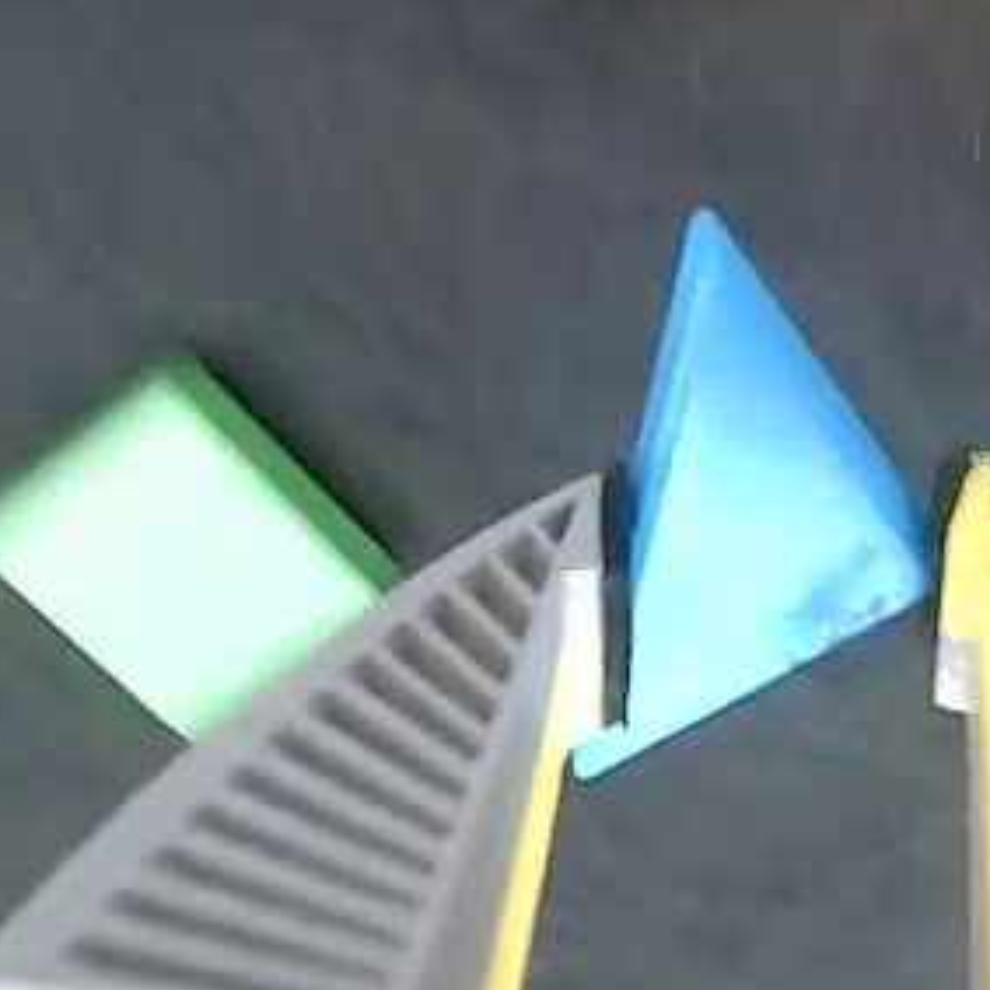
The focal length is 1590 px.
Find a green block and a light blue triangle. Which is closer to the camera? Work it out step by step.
Green block: at (169, 536), depth ~ 19.6 cm
Light blue triangle: at (774, 526), depth ~ 12.5 cm
Depths: 12.5 < 19.6
Closer to the camera: light blue triangle
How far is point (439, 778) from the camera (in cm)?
9.5
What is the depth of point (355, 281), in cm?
19.1
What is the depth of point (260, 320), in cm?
19.4
